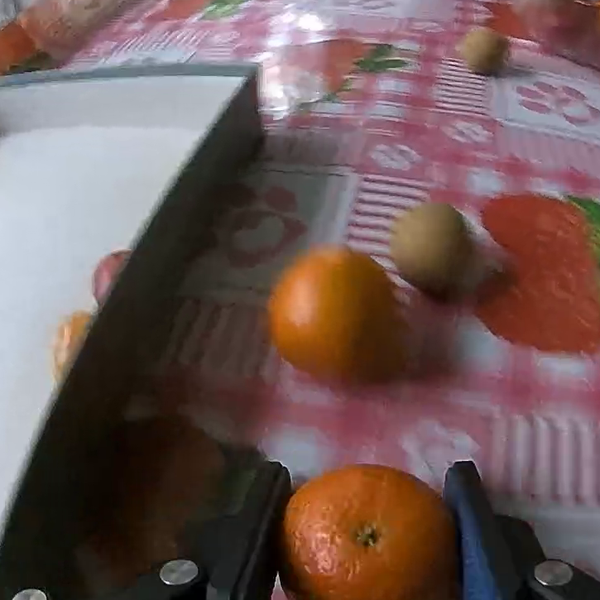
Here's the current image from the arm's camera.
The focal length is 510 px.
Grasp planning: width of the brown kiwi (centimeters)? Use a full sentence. In reality, the brown kiwi is 2.7 cm wide.
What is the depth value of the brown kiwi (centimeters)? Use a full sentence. The brown kiwi is at a depth of 14.9 cm.
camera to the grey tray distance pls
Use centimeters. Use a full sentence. The depth of the grey tray is 14.8 cm.
